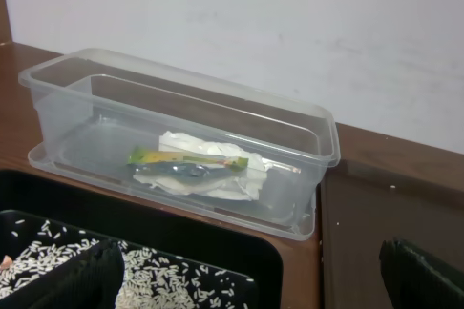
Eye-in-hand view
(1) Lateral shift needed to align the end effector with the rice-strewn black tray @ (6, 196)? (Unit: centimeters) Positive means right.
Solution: -22.3
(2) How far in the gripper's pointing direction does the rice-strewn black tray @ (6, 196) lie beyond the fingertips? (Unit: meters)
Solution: 0.160
